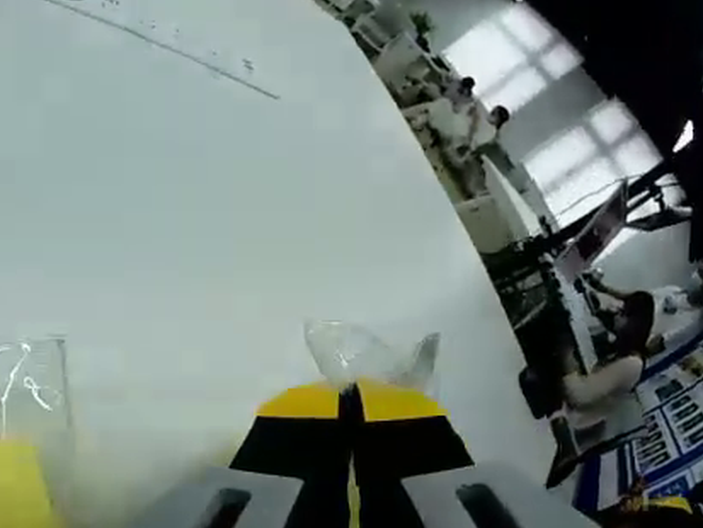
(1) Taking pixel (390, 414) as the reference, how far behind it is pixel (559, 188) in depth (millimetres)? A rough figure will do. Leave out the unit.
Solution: 3953
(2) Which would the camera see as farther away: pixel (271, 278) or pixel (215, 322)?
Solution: pixel (271, 278)
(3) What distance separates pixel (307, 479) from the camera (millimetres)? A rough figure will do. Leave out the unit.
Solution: 63
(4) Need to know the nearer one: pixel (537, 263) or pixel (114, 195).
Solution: pixel (114, 195)
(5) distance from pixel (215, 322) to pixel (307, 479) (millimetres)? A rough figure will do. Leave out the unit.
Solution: 136
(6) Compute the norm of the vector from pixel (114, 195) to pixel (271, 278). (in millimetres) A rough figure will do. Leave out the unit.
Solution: 112
